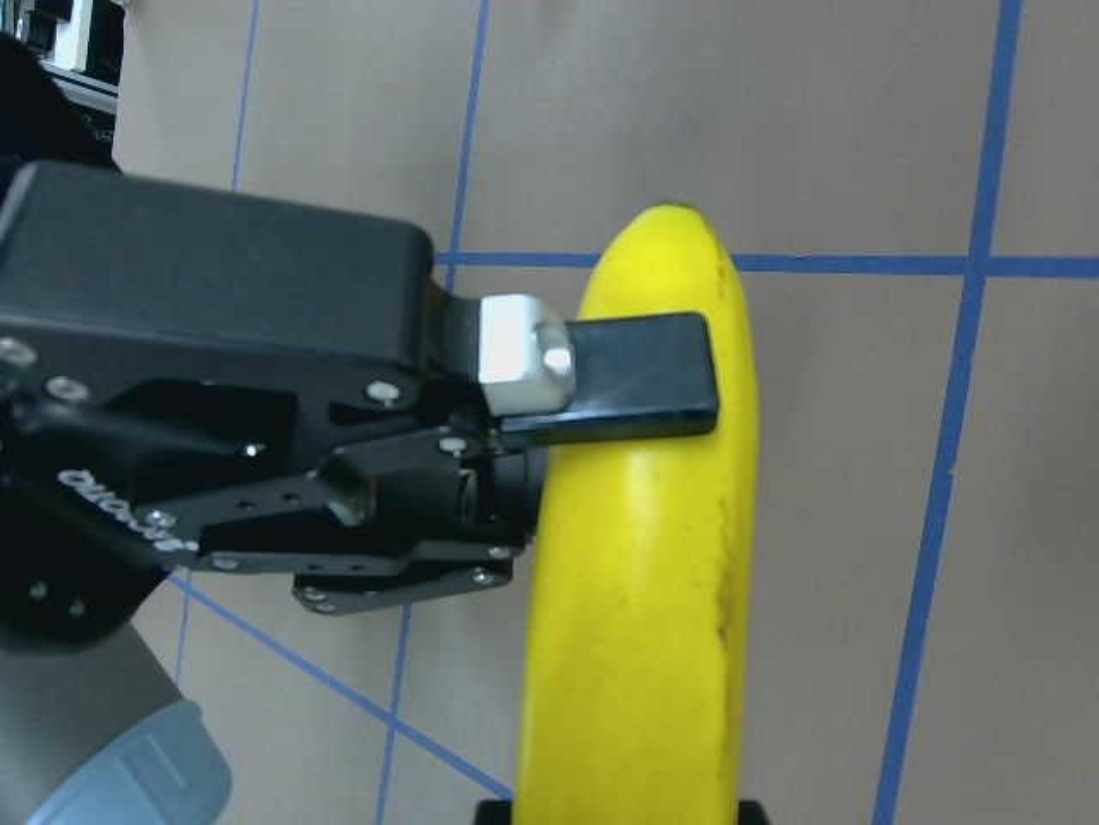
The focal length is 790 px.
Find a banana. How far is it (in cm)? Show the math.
Position in the image: (643, 559)
Edge pixels: (541, 511), (750, 523)
Apparent span = sqrt((750 - 541)^2 + (523 - 511)^2) = 209 px
Actual span: about 3.9 cm
Depth = focal length * actual span / apparent span = 790 * 3.9 / 209 = 14.7 cm
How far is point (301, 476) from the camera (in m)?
0.147
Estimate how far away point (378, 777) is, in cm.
69.9
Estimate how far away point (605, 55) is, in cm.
56.3
